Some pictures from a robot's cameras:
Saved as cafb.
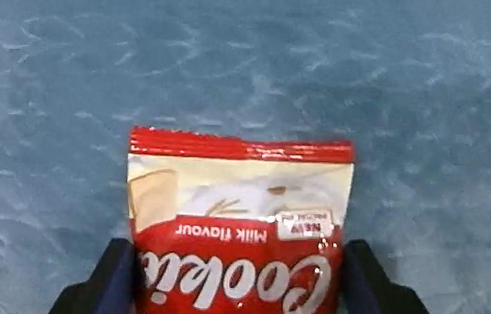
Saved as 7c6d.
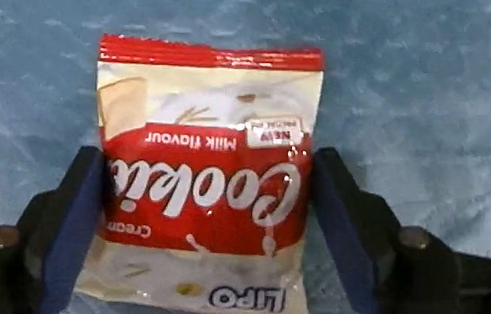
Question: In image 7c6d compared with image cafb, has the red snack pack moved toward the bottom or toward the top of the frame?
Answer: toward the top

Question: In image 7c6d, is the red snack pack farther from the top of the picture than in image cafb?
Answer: no

